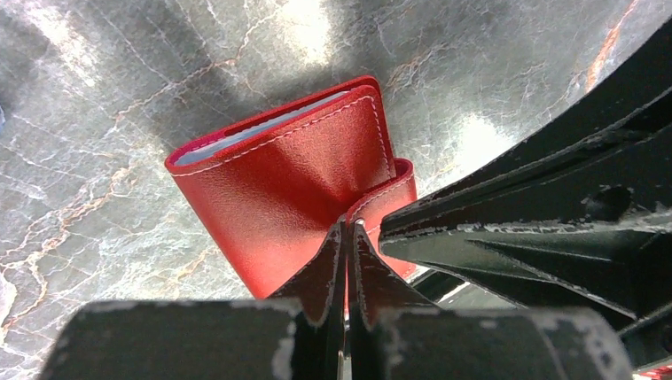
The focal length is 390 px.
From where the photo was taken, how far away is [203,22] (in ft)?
0.374

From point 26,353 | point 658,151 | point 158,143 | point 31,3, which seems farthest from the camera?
point 26,353

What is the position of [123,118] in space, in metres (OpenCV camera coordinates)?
(-0.066, -0.022, 0.121)

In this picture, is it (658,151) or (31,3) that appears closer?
(658,151)

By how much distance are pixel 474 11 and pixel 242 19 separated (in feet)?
0.284

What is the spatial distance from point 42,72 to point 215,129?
0.048 metres

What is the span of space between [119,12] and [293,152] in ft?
0.207

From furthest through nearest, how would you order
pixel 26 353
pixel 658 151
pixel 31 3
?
1. pixel 26 353
2. pixel 31 3
3. pixel 658 151

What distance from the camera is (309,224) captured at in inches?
5.97

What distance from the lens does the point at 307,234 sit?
6.04 inches

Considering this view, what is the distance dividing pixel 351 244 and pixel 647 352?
0.088m

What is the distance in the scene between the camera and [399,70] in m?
0.145

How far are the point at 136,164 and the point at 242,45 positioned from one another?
2.09 inches

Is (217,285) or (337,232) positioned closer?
(337,232)

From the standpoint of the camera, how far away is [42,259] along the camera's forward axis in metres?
0.138

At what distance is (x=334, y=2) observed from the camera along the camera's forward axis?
0.405ft

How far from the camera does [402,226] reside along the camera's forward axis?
0.432ft

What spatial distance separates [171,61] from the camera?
0.117m

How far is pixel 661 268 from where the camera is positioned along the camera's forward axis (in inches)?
3.65

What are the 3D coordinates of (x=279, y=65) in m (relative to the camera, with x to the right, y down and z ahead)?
(-0.019, -0.042, 0.129)

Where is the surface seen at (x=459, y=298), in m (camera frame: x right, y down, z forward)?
(0.082, 0.072, 0.252)

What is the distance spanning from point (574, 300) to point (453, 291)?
0.426 feet

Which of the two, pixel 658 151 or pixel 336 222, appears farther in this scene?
pixel 336 222
